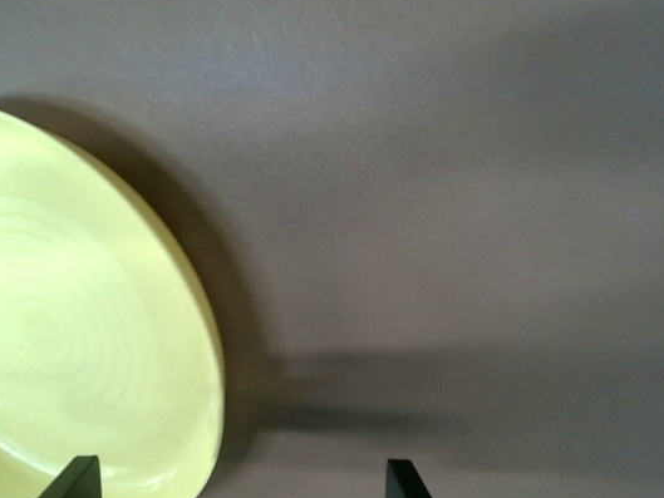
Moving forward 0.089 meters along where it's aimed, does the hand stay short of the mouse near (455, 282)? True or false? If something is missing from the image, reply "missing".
missing
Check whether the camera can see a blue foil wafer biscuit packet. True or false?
False
